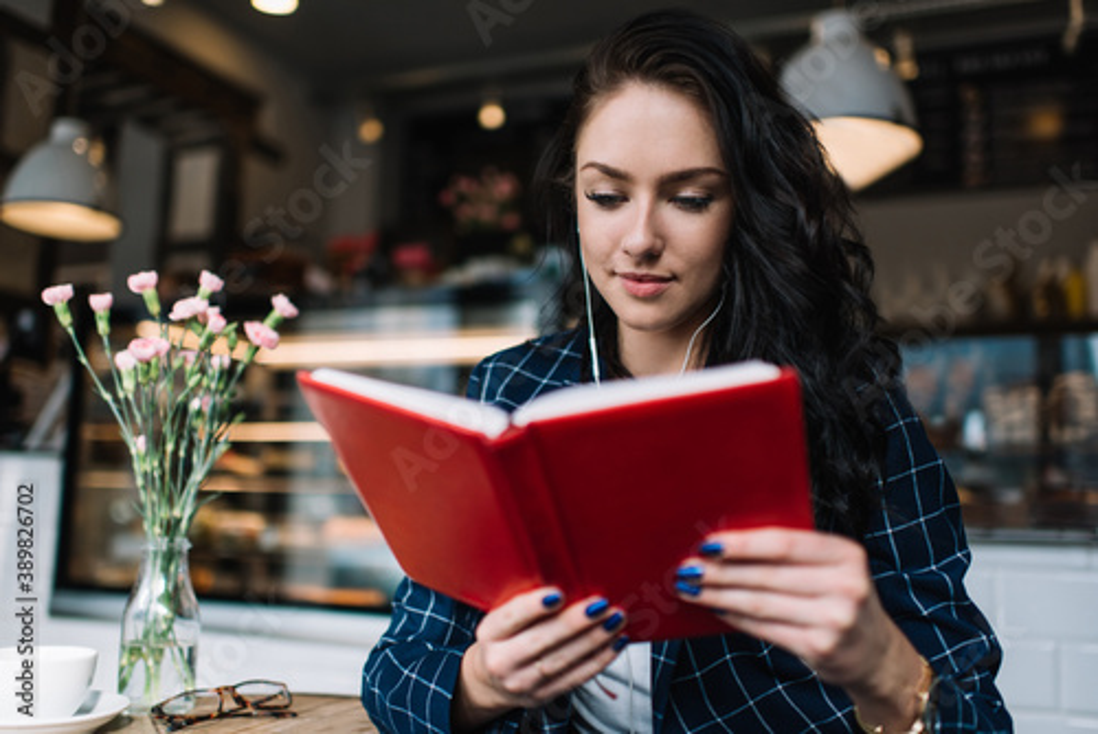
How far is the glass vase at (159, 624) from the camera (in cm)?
130.0
